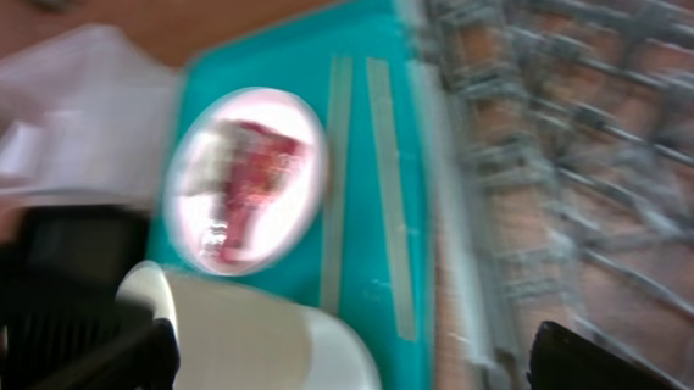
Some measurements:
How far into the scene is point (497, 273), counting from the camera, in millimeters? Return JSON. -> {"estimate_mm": 218}
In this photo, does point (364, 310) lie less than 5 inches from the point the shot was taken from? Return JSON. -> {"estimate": false}
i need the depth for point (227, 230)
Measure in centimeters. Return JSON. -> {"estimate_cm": 36.6}
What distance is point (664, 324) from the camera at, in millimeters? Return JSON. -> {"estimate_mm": 218}
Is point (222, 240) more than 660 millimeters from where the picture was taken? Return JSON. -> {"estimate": false}
